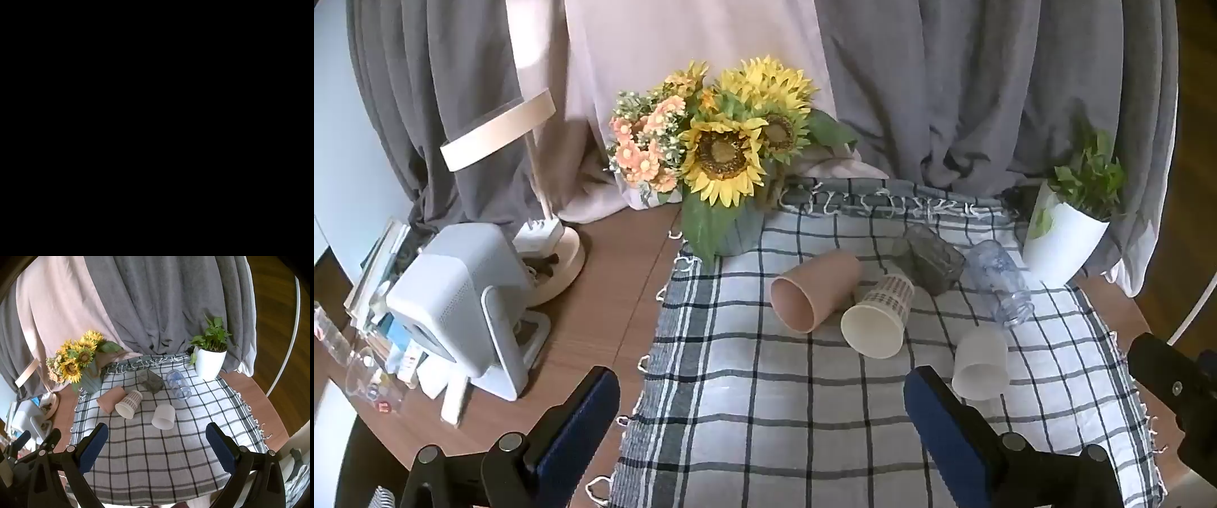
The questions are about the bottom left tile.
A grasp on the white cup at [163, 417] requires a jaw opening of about 66 mm.
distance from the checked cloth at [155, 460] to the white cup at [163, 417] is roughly 132 mm
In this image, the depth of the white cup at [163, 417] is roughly 335 mm.
